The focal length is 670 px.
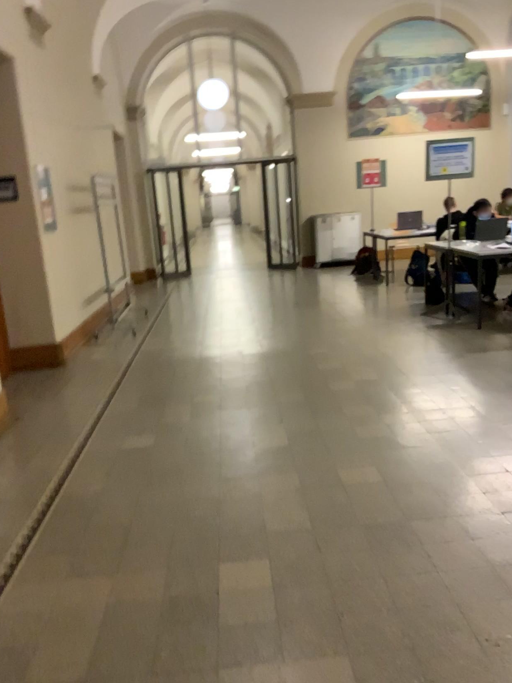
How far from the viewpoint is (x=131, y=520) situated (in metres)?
3.09

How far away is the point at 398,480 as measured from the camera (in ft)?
10.6

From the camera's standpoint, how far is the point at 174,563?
267 centimetres

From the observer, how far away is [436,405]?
4257 mm

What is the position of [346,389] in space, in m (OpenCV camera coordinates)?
(0.64, 0.35, 4.78)

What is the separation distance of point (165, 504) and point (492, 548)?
4.94 ft

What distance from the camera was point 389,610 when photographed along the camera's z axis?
2220 mm

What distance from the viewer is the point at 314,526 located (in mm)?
2853

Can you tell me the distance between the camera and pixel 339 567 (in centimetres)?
251

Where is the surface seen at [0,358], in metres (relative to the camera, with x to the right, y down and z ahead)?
(-1.75, 0.12, 4.55)

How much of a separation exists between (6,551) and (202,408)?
6.37 ft

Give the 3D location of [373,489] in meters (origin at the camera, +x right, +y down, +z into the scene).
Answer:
(0.56, 0.70, 3.16)

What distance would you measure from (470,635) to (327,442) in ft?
5.97

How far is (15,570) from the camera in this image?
273 cm

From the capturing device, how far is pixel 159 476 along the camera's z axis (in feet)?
11.7
